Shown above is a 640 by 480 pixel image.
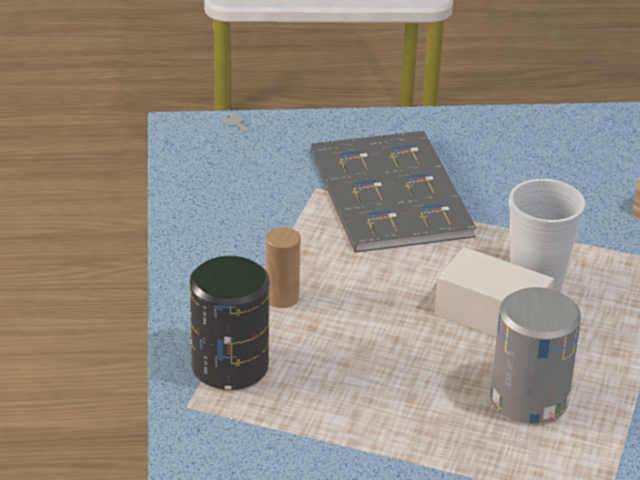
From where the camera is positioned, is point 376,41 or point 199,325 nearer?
point 199,325

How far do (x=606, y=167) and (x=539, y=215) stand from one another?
22.8 cm

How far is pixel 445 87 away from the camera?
3.716m

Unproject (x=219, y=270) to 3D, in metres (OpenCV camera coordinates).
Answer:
(-0.093, 0.028, 1.608)

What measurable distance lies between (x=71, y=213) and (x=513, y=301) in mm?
1848

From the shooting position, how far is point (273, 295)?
5.688 feet

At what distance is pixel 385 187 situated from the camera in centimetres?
189.7

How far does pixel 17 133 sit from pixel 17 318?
603 mm

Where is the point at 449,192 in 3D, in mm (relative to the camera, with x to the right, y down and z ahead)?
(141, -52, 1892)

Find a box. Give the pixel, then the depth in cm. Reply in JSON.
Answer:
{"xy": [481, 289], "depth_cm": 169.7}

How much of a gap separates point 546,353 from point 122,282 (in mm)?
1679

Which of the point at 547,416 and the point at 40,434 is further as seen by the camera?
the point at 40,434

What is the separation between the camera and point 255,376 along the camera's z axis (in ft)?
5.369

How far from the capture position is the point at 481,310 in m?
1.704

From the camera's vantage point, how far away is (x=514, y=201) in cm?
173.5

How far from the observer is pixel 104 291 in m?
3.116

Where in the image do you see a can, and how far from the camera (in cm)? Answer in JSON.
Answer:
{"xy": [229, 322], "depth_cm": 158.5}

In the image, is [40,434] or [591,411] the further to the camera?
[40,434]

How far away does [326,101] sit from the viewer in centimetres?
365.8
